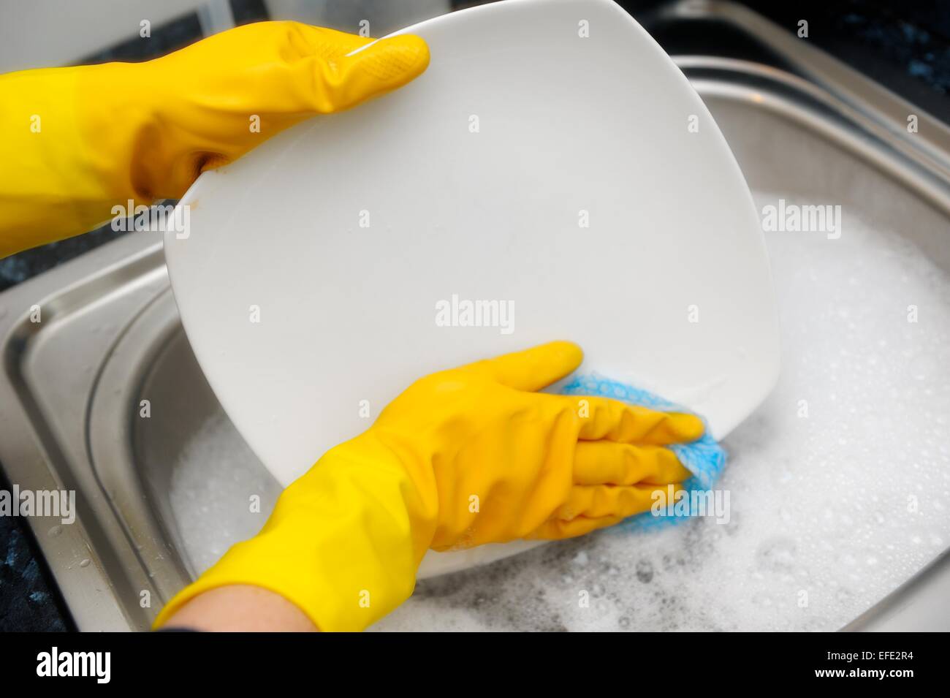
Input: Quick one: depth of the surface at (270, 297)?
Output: approx. 21.7 inches
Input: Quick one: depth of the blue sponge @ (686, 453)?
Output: approx. 23.2 inches
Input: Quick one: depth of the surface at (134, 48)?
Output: approx. 28.3 inches
